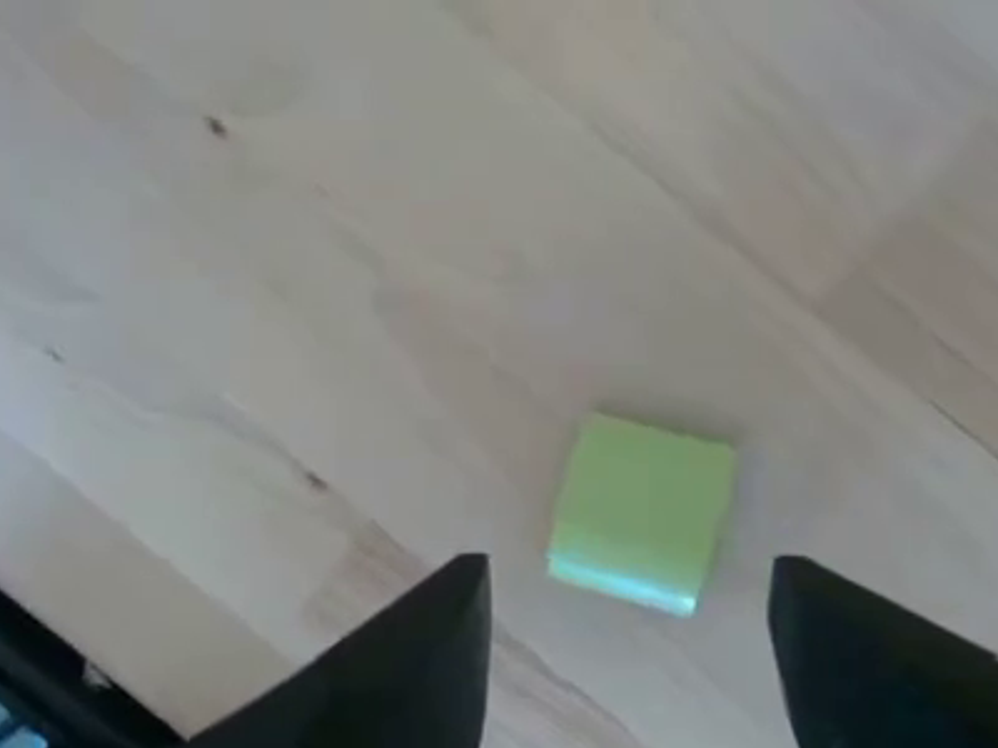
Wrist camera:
For alignment with the light green block, what lateral step should the arm take?
5 mm right

How much further along its pointing direction must the tool tip go to reach the level of the light green block?
49 mm

